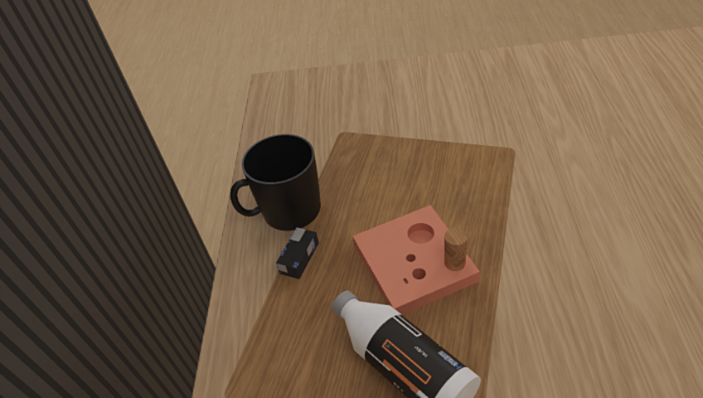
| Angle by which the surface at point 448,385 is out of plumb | 81° |
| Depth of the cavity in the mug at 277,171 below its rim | 3.7 inches |
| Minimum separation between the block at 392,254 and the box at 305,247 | 1.9 inches |
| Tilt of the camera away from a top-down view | 44° |
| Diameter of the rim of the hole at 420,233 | 1.4 inches |
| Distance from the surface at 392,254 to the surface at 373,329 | 5.4 inches |
